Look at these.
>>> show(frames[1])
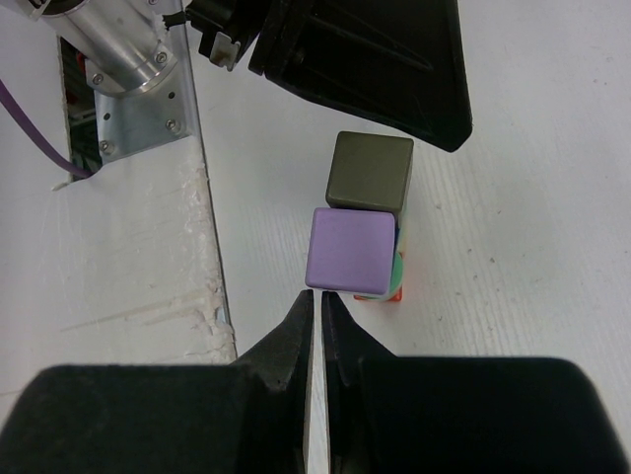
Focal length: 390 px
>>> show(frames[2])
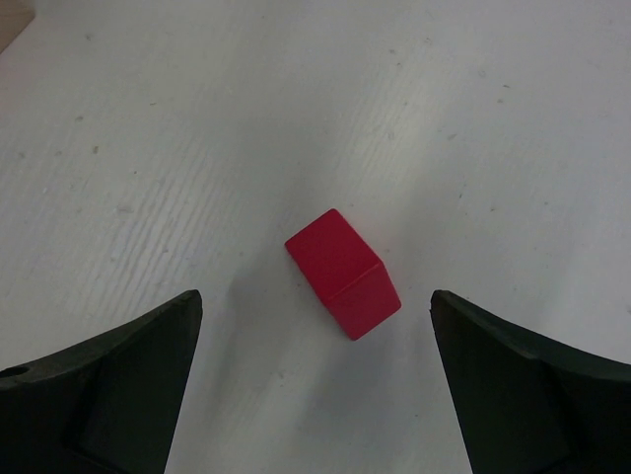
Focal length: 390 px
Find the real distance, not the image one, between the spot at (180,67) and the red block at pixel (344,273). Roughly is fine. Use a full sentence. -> distance from the spot at (180,67) to the red block at pixel (344,273) is roughly 0.12 metres
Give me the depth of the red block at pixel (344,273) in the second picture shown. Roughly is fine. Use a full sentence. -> Relative to the camera, the red block at pixel (344,273) in the second picture shown sits at a depth of 0.16 metres.
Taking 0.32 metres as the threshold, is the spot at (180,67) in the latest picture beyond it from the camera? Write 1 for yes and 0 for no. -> 0
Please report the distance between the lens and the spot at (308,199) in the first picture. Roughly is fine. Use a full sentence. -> The estimated depth of the spot at (308,199) in the first picture from the camera is 0.29 metres.
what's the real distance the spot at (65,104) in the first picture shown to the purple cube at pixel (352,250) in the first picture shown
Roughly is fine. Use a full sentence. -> From the spot at (65,104) in the first picture shown to the purple cube at pixel (352,250) in the first picture shown it is 0.33 metres.
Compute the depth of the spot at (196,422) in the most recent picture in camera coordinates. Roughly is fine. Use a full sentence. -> From the look of it, the spot at (196,422) in the most recent picture is 0.18 metres from the camera.
